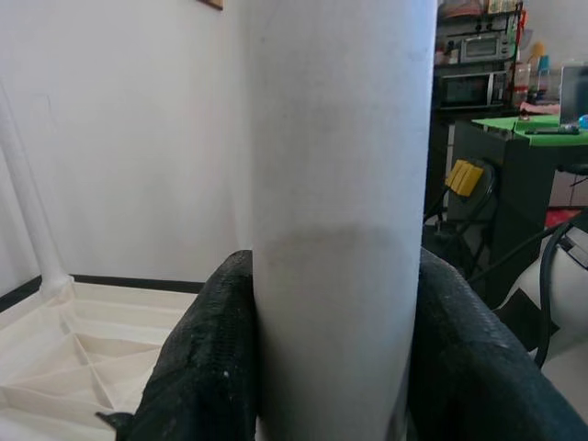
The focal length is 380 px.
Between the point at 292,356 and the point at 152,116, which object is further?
the point at 152,116

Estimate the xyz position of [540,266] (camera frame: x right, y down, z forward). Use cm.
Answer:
(17.2, 3.4, 26.1)

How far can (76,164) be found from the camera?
32.26 inches

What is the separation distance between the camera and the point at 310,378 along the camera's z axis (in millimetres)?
64

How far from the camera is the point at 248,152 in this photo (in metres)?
0.062

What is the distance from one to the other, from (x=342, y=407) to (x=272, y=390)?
0.013 metres

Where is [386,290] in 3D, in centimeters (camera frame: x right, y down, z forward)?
(1.4, 1.2, 6.0)

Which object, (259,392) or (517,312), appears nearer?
(259,392)

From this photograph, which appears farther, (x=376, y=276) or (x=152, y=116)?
(x=152, y=116)

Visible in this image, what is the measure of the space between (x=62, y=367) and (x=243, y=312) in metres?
0.514

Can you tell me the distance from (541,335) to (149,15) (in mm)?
893

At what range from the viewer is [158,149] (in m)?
0.838

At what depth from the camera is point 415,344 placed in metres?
0.067

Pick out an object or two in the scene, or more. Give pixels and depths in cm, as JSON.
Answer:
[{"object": "leg", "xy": [336, 231], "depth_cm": 5.8}]

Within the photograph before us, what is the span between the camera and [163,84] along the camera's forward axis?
0.818 metres

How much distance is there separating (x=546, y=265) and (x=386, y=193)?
10.09 inches

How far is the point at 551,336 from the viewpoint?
0.261 metres

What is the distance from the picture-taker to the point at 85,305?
0.594 m
